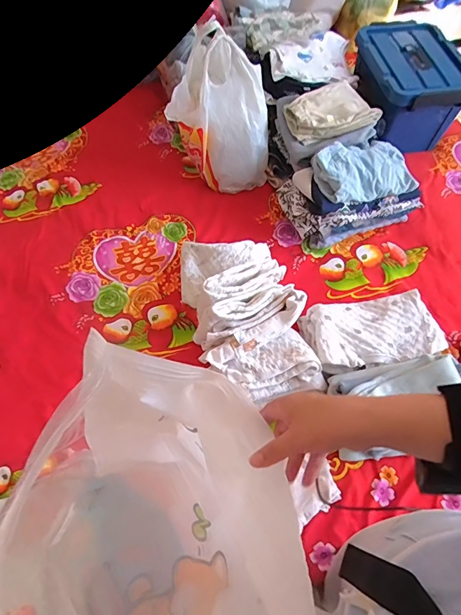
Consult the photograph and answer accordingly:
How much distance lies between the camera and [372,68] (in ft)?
3.845

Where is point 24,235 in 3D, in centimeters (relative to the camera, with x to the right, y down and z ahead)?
(-61.0, -21.4, 115.0)

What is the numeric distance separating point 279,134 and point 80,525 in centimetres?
111.7

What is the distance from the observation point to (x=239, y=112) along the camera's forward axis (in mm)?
1025

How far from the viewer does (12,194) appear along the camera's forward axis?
4.041 feet

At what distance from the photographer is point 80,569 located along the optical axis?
69.9 centimetres

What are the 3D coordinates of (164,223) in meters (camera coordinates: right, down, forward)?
(-0.194, -0.250, 1.153)

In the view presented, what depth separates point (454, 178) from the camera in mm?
1289

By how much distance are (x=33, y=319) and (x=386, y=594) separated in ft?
3.192

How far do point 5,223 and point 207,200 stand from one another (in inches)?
24.29

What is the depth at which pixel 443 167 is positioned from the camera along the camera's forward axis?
1290 millimetres

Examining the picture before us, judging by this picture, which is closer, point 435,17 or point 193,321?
point 193,321

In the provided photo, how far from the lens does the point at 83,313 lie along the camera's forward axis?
101.3 cm

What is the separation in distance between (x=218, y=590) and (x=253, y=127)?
104.4 centimetres

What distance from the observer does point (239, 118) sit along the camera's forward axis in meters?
1.034

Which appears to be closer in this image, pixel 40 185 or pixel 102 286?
pixel 102 286

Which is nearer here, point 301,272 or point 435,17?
point 301,272

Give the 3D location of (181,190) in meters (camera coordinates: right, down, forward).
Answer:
(-0.155, -0.366, 1.222)

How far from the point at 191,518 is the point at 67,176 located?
42.94 inches

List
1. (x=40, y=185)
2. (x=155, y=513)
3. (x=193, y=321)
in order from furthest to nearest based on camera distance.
1. (x=40, y=185)
2. (x=193, y=321)
3. (x=155, y=513)

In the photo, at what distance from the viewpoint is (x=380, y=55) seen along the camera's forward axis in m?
1.202

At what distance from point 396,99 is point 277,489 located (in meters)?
1.176

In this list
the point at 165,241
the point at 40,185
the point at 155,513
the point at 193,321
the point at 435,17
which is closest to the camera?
the point at 155,513
